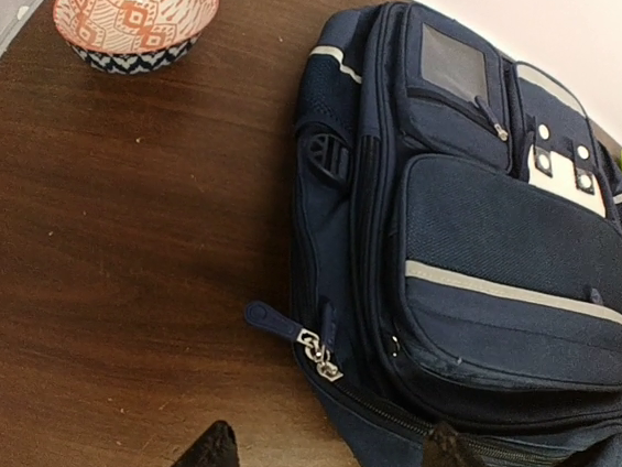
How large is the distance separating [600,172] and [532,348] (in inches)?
9.49

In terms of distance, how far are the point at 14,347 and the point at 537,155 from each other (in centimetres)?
42.0

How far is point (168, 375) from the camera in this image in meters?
0.196

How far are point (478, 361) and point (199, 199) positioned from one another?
0.643ft

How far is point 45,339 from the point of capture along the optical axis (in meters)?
0.174

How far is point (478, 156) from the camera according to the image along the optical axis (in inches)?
10.28

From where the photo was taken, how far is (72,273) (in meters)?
0.193

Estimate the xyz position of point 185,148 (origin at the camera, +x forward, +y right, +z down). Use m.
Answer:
(0.245, -0.088, -0.060)

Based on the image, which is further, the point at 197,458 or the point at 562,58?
the point at 562,58

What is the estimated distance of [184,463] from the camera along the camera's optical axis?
0.069 metres

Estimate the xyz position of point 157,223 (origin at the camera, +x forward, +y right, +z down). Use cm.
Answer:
(22.2, -9.7, -0.7)

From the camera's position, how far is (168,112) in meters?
0.248

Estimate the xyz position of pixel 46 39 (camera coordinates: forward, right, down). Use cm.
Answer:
(22.9, -22.3, -16.5)

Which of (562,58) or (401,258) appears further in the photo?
(562,58)

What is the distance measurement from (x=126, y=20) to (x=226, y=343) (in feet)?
0.860

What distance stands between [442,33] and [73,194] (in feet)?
1.102

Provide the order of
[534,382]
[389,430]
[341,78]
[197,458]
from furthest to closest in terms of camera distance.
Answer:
[341,78]
[534,382]
[389,430]
[197,458]

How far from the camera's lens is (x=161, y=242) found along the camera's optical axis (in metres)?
0.219

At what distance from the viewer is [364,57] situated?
0.272m

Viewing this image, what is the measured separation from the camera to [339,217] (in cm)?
22.0

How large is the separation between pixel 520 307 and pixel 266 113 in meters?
0.227

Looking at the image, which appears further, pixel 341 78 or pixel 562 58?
pixel 562 58

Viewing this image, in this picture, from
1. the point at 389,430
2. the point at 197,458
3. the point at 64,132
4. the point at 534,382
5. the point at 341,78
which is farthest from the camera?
the point at 341,78
